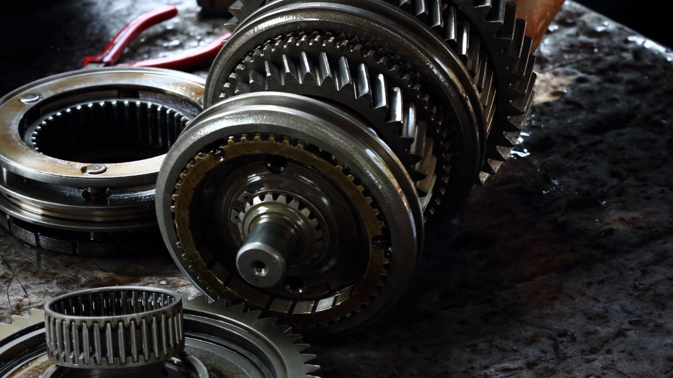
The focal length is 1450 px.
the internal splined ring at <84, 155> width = 4.9in
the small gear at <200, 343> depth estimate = 30.4in
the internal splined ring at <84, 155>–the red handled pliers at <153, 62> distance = 4.2in
